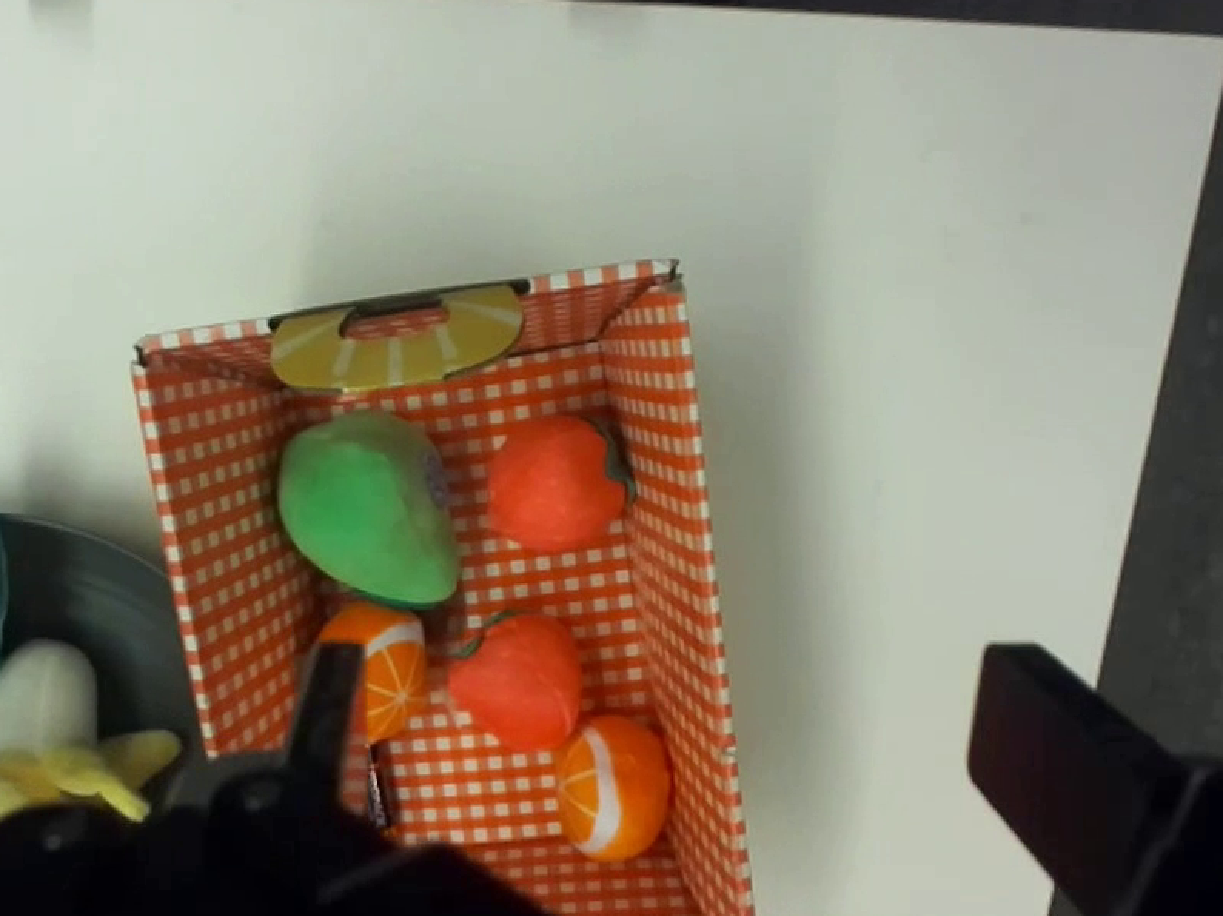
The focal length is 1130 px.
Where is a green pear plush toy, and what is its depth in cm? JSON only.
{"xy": [367, 507], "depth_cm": 40.9}
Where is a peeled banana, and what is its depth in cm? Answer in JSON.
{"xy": [33, 735], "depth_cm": 45.5}
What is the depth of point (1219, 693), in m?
1.22
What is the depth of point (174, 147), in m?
0.45
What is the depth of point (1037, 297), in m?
0.44
